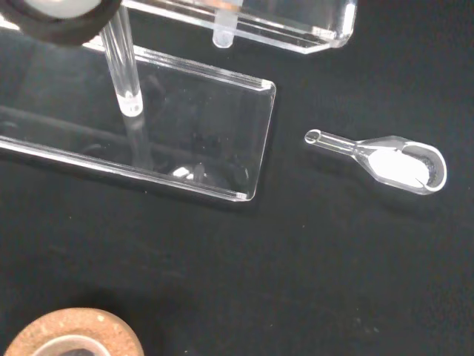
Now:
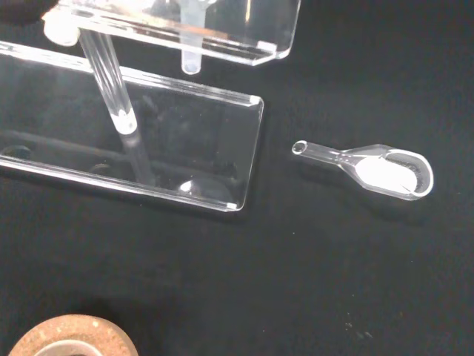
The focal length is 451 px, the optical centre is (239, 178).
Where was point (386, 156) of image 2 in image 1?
[402, 149]
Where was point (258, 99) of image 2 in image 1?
[270, 83]
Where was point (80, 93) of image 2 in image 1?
[80, 69]
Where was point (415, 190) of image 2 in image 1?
[428, 184]
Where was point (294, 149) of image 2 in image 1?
[307, 138]
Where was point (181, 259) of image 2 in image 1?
[187, 250]
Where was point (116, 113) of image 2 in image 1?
[123, 94]
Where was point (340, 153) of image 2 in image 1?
[355, 144]
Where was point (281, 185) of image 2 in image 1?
[291, 175]
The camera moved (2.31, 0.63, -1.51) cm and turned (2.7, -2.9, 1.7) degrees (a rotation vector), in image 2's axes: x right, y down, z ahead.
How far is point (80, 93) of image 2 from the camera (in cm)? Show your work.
In image 1: (80, 69)
Lens distortion: small
With the camera's turn undone = (80, 69) rotated by (-2.7, 2.9, -1.7) degrees = (104, 97)
Disparity in x = 104 - 80 = 24 px
Pixels from centre = 104 - 239 = -135 px
Depth = (focal length × move right - pixels from centre × move ahead) / disparity = (451 × 2.31 - (-135) × (-1.51)) / 24 = (1041.81 - 203.85) / 24 = 837.96 / 24 = 34.9 cm
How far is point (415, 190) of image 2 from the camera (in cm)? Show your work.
In image 1: (428, 184)
Lens distortion: small
With the camera's turn undone = (428, 184) rotated by (-2.7, 2.9, -1.7) degrees = (456, 200)
Disparity in x = 456 - 415 = 41 px
Pixels from centre = 456 - 239 = 217 px
Depth = (focal length × move right - pixels from centre × move ahead) / disparity = (451 × 2.31 - 217 × (-1.51)) / 41 = (1041.81 - (-327.67)) / 41 = 1369.48 / 41 = 33.4 cm
